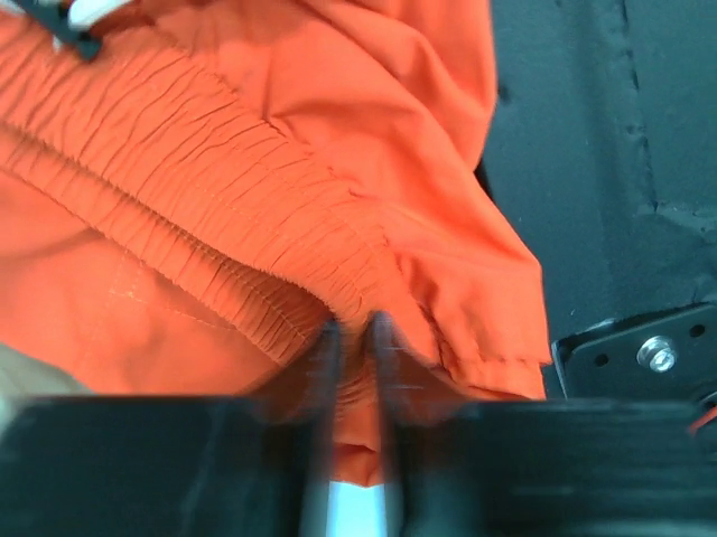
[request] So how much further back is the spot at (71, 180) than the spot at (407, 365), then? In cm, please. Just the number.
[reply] 4.5
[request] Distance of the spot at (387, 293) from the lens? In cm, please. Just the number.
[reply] 14.7
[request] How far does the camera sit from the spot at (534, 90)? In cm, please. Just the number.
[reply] 16.1
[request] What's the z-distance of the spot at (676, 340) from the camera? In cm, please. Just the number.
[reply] 19.0
